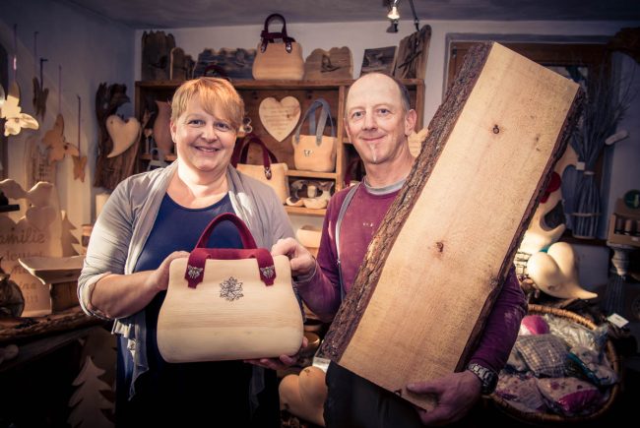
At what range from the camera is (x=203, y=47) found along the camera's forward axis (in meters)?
4.07

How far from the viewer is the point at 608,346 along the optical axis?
2.89m

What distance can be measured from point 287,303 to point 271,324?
69mm

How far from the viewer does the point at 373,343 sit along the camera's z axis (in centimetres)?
116

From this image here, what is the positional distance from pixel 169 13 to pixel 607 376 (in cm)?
423

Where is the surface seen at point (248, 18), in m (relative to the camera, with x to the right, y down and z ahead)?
(-0.63, -1.74, 3.69)

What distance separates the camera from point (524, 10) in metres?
3.20

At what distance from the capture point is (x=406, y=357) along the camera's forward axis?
1153mm

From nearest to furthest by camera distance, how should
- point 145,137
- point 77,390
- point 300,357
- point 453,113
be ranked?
point 453,113 → point 77,390 → point 300,357 → point 145,137

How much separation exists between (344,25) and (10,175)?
2.88 meters

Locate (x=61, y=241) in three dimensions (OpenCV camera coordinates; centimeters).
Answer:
(-165, 18, 266)

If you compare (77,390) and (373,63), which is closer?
(77,390)

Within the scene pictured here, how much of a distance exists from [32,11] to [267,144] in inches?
78.1

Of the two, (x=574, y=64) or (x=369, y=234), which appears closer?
(x=369, y=234)

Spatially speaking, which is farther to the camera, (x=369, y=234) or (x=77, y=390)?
(x=77, y=390)

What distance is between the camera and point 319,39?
12.5 feet

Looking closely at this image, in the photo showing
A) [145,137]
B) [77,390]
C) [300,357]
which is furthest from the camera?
[145,137]

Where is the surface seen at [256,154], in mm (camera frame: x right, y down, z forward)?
(-602, -560, 3943)

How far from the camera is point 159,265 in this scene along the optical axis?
4.25 ft

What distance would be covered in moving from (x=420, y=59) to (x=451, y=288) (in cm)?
254

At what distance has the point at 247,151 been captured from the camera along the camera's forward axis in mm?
3752

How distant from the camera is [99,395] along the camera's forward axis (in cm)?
258

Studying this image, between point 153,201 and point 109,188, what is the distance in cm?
289
